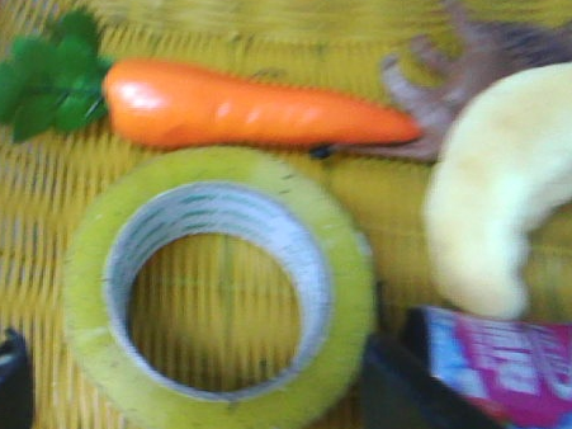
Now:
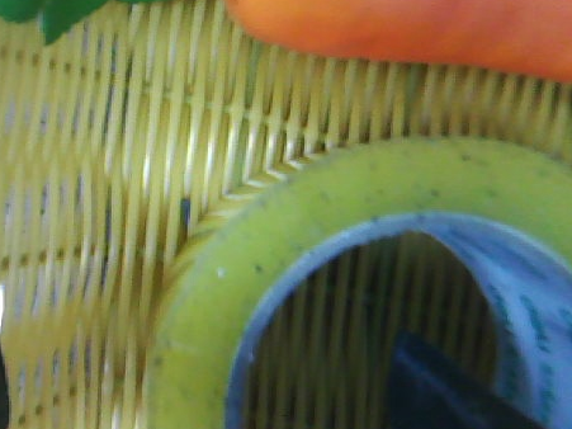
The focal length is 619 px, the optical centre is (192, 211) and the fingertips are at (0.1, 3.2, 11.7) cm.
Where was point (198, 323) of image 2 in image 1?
[88, 241]
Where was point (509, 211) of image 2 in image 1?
[240, 176]
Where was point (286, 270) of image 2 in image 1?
[133, 213]
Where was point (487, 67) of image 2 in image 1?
[244, 139]
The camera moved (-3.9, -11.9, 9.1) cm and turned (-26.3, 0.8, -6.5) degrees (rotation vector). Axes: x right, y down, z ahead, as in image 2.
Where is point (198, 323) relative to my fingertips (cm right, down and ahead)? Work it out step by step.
Match in image 1: (88, 241)
Lens distortion: small
Corrected for the turn = (88, 241) rotated by (26.3, -0.8, 6.5) degrees = (83, -73)
Disparity in y = -73 - 323 = -396 px
Pixels from centre = -73 - 211 = -284 px
Depth = (focal length × move down - pixels from centre × move ahead) / disparity = (619 × (-11.9) - (-284) × 9.1) / (-396) = (-7366.1 - (-2584.4)) / (-396) = -4781.7 / (-396) = 12.1 cm
Right of the camera = (x - centre x) × depth / focal length = (198 - 192) × 12.1 / 619 = 0.1 cm
Down from the camera = (y - centre y) × depth / focal length = (323 - 211) × 12.1 / 619 = 2.2 cm
Offset = (right, down, depth) - fingertips = (0.1, 2.2, 12.1) - (0.1, 3.2, 11.7) = (0.0, -1.0, 0.4) cm
Between the fingers? maybe
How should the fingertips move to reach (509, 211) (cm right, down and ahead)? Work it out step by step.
Match in image 1: (240, 176)
Lens distortion: small
Corrected for the turn = (240, 176) rotated by (26.3, -0.8, 6.5) degrees = (260, -132)
Disparity in y = -132 - 211 = -343 px
Pixels from centre = -132 - 211 = -343 px
Depth = (focal length × move down - pixels from centre × move ahead) / disparity = (619 × (-11.9) - (-343) × 9.1) / (-343) = (-7366.1 - (-3121.3)) / (-343) = -4244.8 / (-343) = 12.4 cm
Right of the camera = (x - centre x) × depth / focal length = (509 - 192) × 12.4 / 619 = 6.4 cm
Down from the camera = (y - centre y) × depth / focal length = (211 - 211) × 12.4 / 619 = 0.0 cm
Offset = (right, down, depth) - fingertips = (6.4, 0.0, 12.4) - (0.1, 3.2, 11.7) = (6.3, -3.2, 0.7) cm
Between the fingers? no
